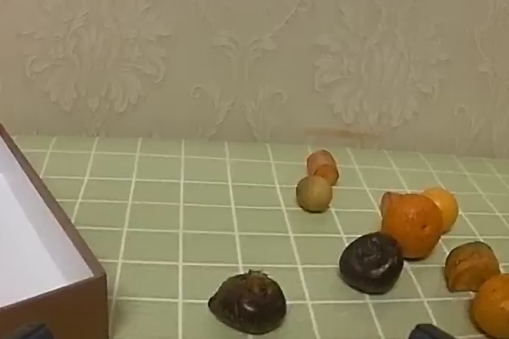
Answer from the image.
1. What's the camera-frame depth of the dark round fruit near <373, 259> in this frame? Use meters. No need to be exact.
Its depth is about 0.32 meters.
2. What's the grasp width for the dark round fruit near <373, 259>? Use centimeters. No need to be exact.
Maybe 4 centimeters.
